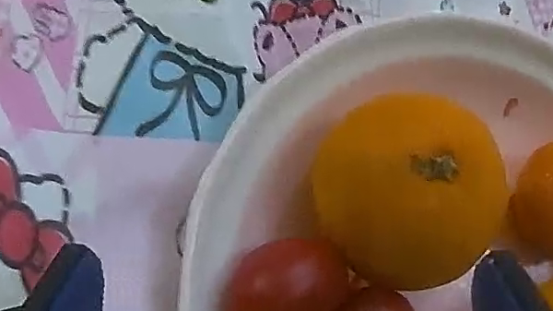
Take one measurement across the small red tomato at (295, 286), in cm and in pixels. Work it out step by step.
Real size: about 3.7 cm
Edge pixels: (224, 293), (349, 282)
Size in pixels = sqrt((349 - 224)^2 + (293 - 282)^2) = 125 px
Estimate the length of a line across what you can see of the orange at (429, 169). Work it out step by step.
Real size: about 5.7 cm
Edge pixels: (343, 252), (481, 121)
Size in pixels = sqrt((481 - 343)^2 + (252 - 121)^2) = 190 px
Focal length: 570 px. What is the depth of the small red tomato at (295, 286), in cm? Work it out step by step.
Distance = focal length * real size / size in pixels = 570 * 3.7 / 125 = 16.9 cm
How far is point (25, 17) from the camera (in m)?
0.184
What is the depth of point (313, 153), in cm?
18.8
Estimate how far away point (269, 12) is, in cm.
21.2
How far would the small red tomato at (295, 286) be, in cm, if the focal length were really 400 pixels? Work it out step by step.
Distance = focal length * real size / size in pixels = 400 * 3.7 / 125 = 11.8 cm
